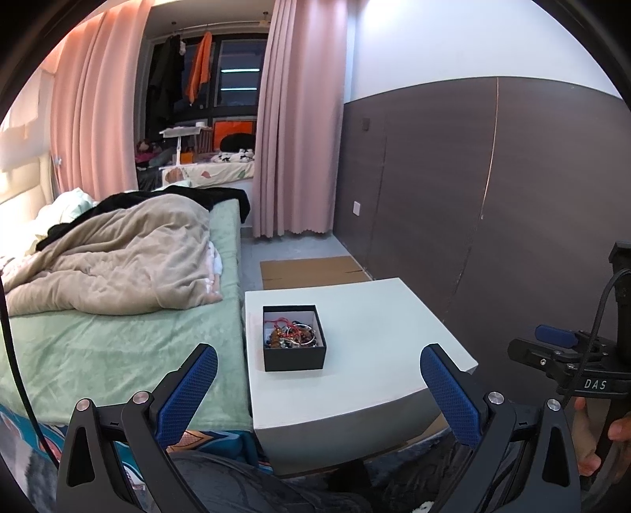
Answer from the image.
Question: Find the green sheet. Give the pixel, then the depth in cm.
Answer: (118, 347), 36.7 centimetres

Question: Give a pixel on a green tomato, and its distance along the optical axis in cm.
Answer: I don't see a green tomato.

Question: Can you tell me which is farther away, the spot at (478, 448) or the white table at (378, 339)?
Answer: The white table at (378, 339) sits farther back.

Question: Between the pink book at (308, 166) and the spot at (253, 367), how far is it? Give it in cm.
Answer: I can't tell, because I don't see any pink book.

